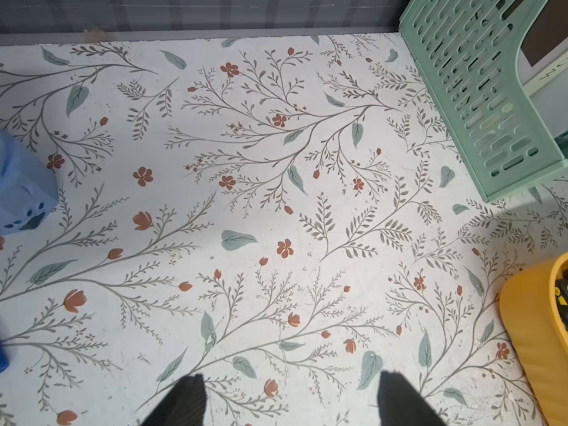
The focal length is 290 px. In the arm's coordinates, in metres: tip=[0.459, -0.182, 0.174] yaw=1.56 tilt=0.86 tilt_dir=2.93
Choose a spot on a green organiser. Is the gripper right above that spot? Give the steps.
Green organiser: pixel (475, 7)
Where the gripper would land: (244, 363)
Offset right in the image ≈ 0.209 m
Offset up in the image ≈ 0.310 m
Image right, in the arm's axes = (cos(yaw), sin(yaw)) = (cos(1.56), sin(1.56)) = (0.011, 1.000)
Image up, in the arm's axes = (-sin(yaw), cos(yaw)) = (-1.000, 0.011)
Move = offset right × image right + offset up × image up = 0.209 × (0.011, 1.000) + 0.310 × (-1.000, 0.011) = (-0.308, 0.212) m
Target = tip + move = (0.459, -0.182) + (-0.308, 0.212) = (0.151, 0.030) m
Distance to move = √((-0.308)² + 0.212²) = 0.374 m
Lined up (within 0.02 m)? 0.374 ≥ 0.02, so no
